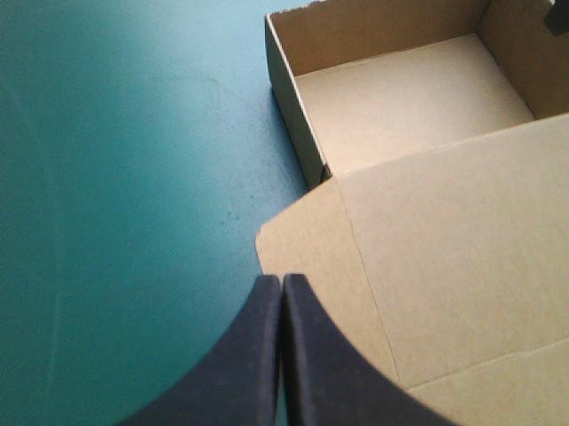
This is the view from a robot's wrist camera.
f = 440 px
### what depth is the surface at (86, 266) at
It's 42.2 cm away.

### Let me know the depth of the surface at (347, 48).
48.5 cm or so.

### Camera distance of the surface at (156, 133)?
48.3 cm from the camera.

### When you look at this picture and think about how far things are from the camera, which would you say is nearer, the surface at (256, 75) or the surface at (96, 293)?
That's the surface at (96, 293).

